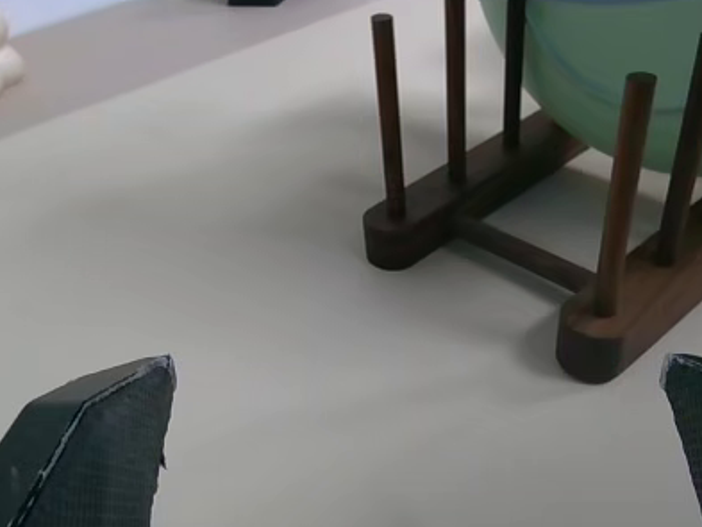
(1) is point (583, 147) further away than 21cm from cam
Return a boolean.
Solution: True
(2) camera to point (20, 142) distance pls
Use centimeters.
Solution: About 42.7cm.
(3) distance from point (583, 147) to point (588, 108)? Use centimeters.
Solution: It comes to 5.2cm.
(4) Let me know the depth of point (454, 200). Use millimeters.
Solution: The camera is 287mm from point (454, 200).
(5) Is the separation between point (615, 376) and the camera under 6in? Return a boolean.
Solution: False
